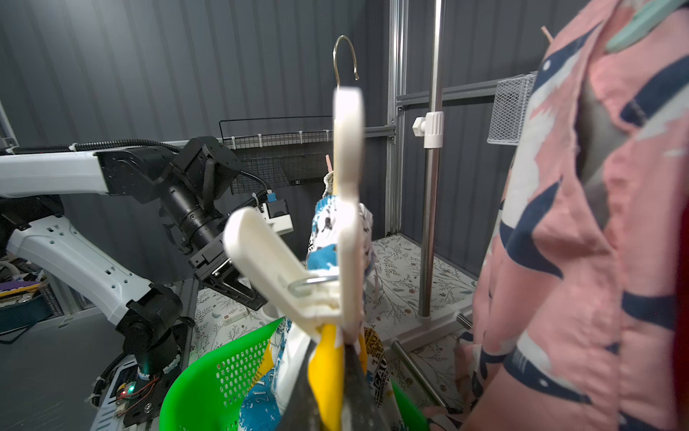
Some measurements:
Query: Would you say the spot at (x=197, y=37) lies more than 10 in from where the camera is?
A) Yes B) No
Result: A)
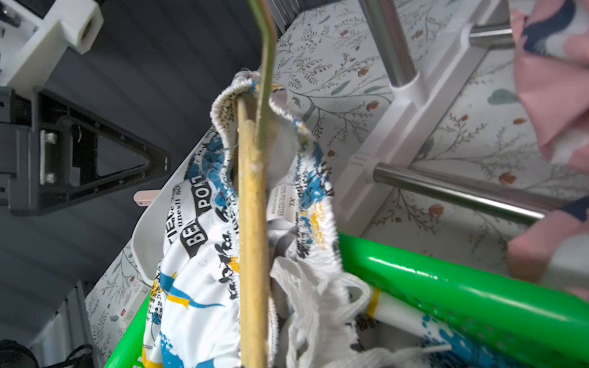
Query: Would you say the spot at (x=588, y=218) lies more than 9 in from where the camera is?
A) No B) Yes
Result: A)
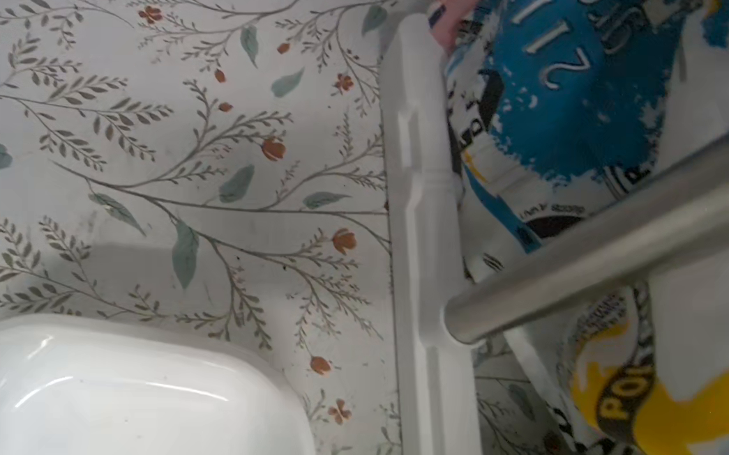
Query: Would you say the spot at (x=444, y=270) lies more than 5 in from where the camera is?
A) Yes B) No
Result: A)
